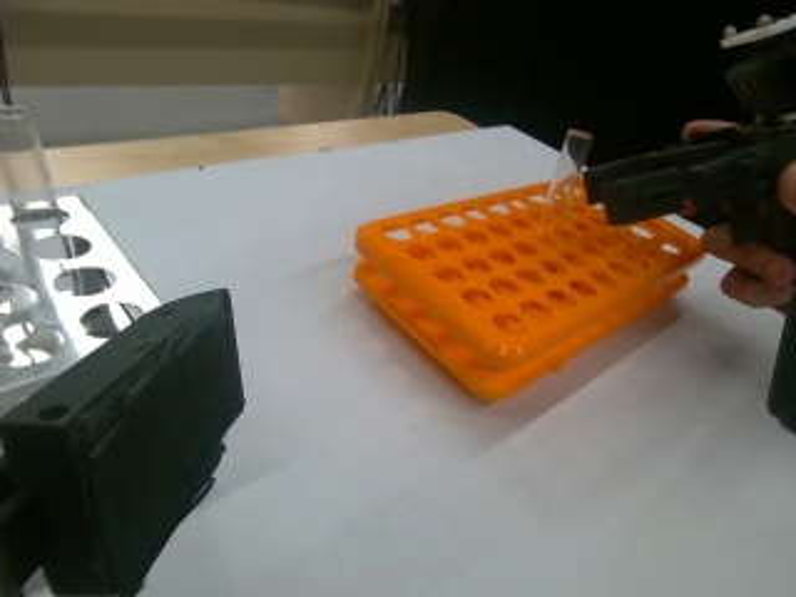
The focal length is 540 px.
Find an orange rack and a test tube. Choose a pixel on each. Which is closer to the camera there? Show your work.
Orange rack: pixel (508, 284), depth ≈ 30.0 cm
Test tube: pixel (13, 138), depth ≈ 18.8 cm
Comparison: 18.8 < 30.0
Answer: test tube
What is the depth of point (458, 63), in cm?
145.9
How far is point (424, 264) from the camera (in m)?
0.290
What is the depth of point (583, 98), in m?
1.278
